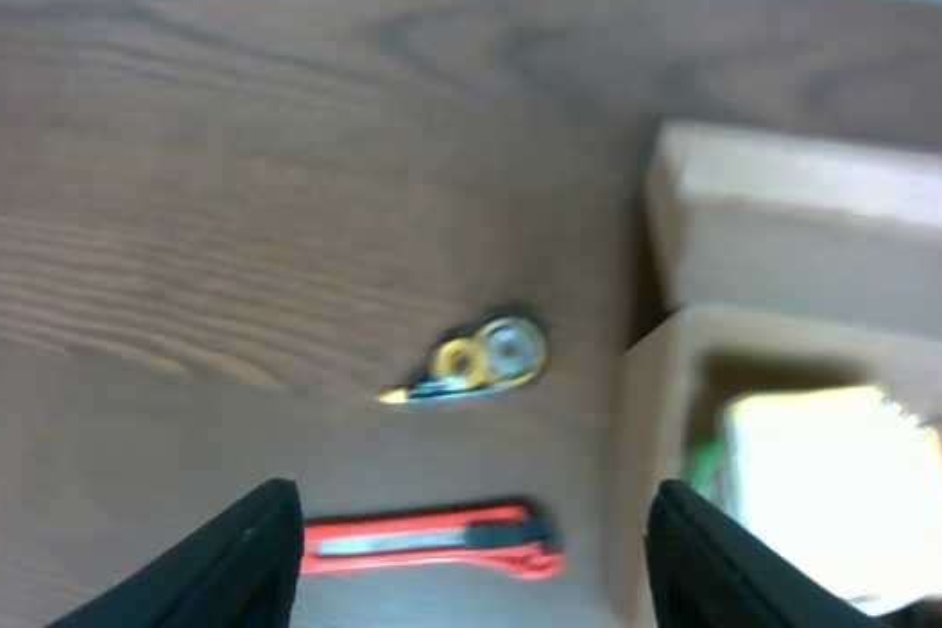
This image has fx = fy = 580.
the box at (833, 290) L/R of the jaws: Right.
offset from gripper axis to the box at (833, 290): Right 16.9 cm, then down 3.9 cm.
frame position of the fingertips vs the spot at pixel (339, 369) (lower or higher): Lower.
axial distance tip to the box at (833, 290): 17.4 cm.
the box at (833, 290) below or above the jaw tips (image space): Above.
